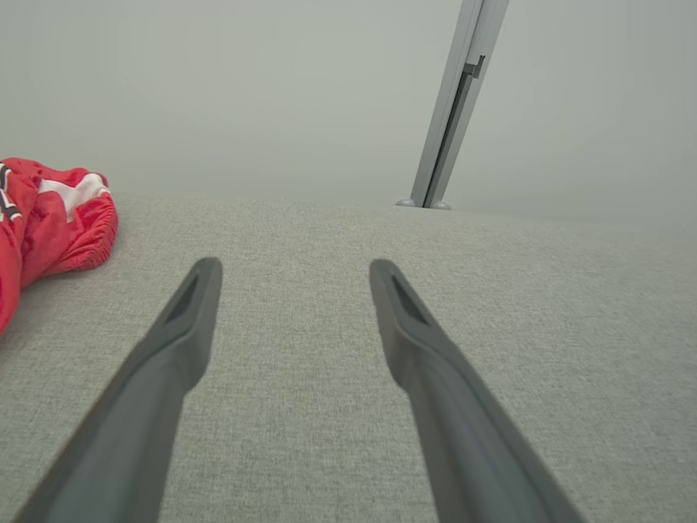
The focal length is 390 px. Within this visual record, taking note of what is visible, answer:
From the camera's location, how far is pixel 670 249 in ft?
1.50

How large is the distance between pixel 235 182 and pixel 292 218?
37.6cm

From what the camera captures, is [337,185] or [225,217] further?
[337,185]

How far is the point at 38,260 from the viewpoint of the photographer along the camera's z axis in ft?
0.77

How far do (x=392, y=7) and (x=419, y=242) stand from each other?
0.42 m

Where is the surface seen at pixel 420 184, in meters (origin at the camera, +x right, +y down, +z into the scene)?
(0.136, -0.147, 0.762)

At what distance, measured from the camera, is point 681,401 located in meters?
0.26

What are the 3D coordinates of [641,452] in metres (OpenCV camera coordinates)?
(0.158, 0.103, 0.227)

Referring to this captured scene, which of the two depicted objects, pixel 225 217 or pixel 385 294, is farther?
pixel 225 217

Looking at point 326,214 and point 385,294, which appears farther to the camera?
point 326,214

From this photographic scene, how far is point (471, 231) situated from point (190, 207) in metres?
0.29

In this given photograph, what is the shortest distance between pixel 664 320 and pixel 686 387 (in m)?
0.07

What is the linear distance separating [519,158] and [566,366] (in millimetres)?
567

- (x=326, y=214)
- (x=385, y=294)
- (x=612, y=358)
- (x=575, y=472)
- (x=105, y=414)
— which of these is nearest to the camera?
(x=105, y=414)

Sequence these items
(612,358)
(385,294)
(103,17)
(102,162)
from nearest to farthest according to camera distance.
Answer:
(385,294), (612,358), (103,17), (102,162)

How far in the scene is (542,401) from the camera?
24.3 cm

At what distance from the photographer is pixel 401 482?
193 millimetres

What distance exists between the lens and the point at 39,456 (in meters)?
0.17

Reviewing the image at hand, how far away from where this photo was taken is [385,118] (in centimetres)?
67.8

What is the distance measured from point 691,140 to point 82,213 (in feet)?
3.17

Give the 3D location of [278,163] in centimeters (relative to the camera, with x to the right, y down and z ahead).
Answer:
(-12.9, -17.9, 70.5)

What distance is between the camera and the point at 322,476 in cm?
18.7

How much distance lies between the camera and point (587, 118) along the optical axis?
70.7 cm
